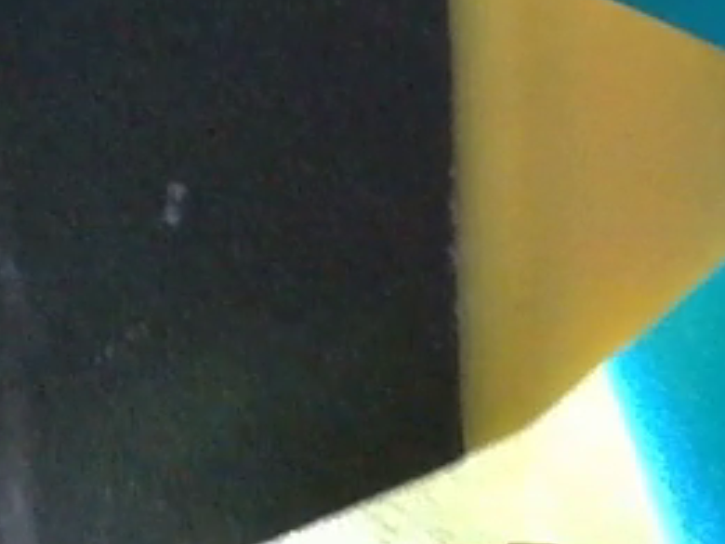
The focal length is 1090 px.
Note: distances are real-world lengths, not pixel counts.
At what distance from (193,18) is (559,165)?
26 millimetres

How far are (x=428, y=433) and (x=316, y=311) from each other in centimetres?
1.2

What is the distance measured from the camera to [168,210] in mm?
72

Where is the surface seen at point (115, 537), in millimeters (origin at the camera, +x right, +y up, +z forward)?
(-16, -18, 77)

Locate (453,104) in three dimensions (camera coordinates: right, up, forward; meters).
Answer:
(0.006, 0.011, 0.070)

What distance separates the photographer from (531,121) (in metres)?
0.071

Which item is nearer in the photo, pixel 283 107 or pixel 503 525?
pixel 283 107

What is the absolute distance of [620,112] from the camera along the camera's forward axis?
0.078m

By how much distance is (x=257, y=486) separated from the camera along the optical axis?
7.6cm

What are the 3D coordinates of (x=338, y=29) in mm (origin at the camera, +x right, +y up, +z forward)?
(-1, 15, 69)

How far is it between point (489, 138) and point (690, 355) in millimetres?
49

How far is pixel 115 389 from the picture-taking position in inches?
2.93

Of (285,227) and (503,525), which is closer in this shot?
(285,227)

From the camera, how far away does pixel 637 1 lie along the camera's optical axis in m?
0.103

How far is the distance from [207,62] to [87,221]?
0.042 ft

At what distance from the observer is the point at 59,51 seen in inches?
2.72

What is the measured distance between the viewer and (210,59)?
6.9cm

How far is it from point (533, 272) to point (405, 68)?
0.017 m

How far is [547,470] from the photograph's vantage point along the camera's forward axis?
12.6cm

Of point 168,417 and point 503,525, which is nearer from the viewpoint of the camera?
point 168,417

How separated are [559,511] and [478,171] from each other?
6.6 cm
